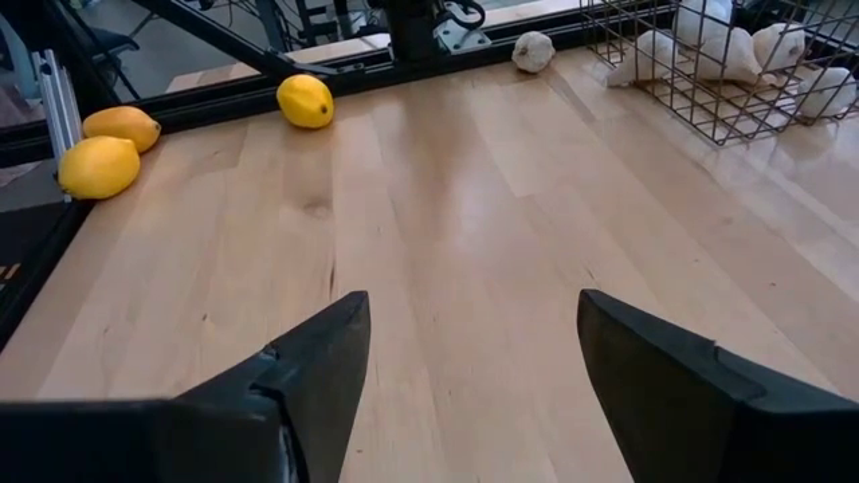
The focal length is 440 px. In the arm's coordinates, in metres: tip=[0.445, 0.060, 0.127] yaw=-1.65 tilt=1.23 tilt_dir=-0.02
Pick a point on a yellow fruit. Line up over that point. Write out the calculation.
Yellow fruit: at (305, 99)
Going straight down, the gripper lands: below the image
Offset right in the image ≈ -0.147 m
Offset up in the image ≈ 0.351 m
Image right, in the arm's axes = (cos(yaw), sin(yaw)) = (cos(-1.65), sin(-1.65)) = (-0.079, -0.997)
Image up, in the arm's axes = (-sin(yaw), cos(yaw)) = (0.997, -0.079)
Move = offset right × image right + offset up × image up = -0.147 × (-0.079, -0.997) + 0.351 × (0.997, -0.079) = (0.362, 0.119) m
Target = tip + move = (0.445, 0.060) + (0.362, 0.119) = (0.807, 0.179) m
Length of the move = √(0.362² + 0.119²) = 0.381 m
Lined up before the move (within 0.02 m)? 0.381 ≥ 0.02, so no
